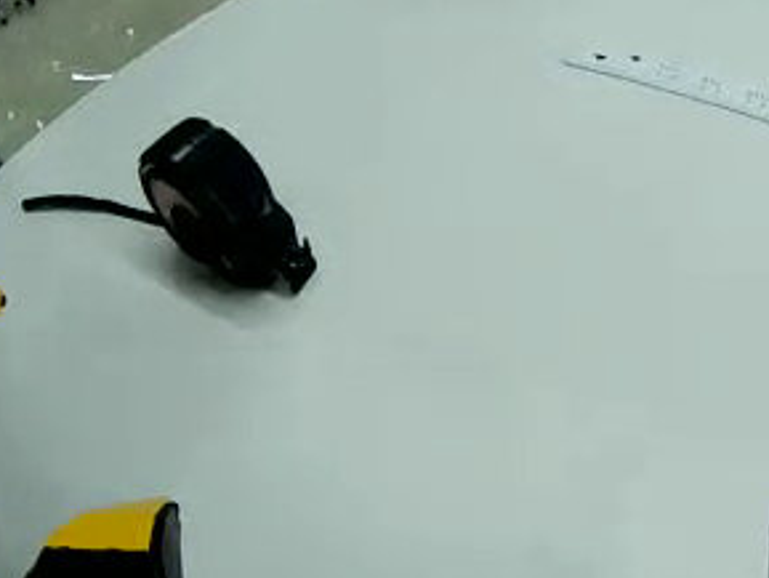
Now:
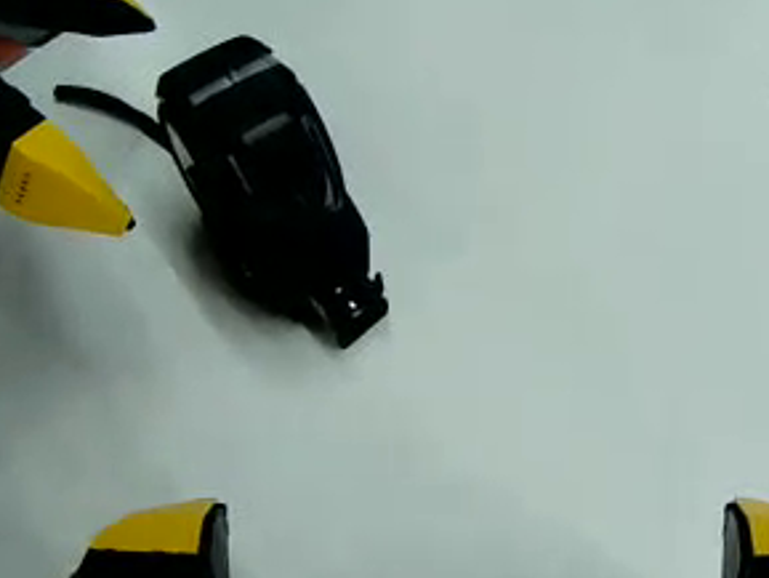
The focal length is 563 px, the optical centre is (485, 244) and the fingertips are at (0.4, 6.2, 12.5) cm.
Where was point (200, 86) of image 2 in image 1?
[175, 151]
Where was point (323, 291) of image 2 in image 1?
[276, 262]
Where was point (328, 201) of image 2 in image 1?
[263, 208]
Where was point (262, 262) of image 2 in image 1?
[235, 251]
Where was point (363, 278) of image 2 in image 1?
[295, 247]
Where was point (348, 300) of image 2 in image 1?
[290, 263]
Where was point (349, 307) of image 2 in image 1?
[292, 266]
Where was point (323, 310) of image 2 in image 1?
[279, 273]
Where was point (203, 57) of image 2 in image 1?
[169, 134]
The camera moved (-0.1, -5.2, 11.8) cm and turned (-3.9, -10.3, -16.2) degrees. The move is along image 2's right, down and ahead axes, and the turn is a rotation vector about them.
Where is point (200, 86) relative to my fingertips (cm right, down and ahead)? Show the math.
Match in image 1: (175, 151)
Lens distortion: too large to triangulate
Depth by eye ≈ 15.8 cm
Right of the camera ≈ -9.1 cm
Down from the camera ≈ -5.0 cm
Offset = (right, down, depth) - fingertips = (-9.1, -5.0, 15.8) - (0.4, 6.2, 12.5) = (-9.5, -11.2, 3.3) cm
Between the fingers? no
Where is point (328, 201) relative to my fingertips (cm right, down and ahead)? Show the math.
Match in image 1: (263, 208)
Lens distortion: too large to triangulate
Depth by eye ≈ 17.7 cm
Right of the camera ≈ -5.1 cm
Down from the camera ≈ -1.4 cm
Offset = (right, down, depth) - fingertips = (-5.1, -1.4, 17.7) - (0.4, 6.2, 12.5) = (-5.5, -7.6, 5.2) cm
Between the fingers? no
